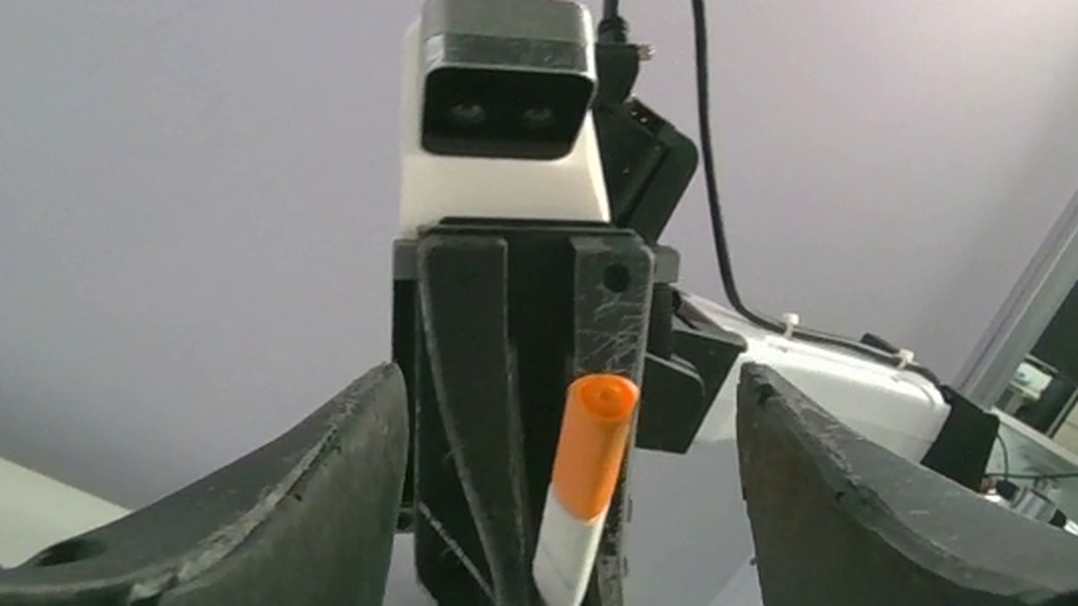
object width the orange cap: 1.2 cm.
estimated depth of the orange cap: 15.4 cm.
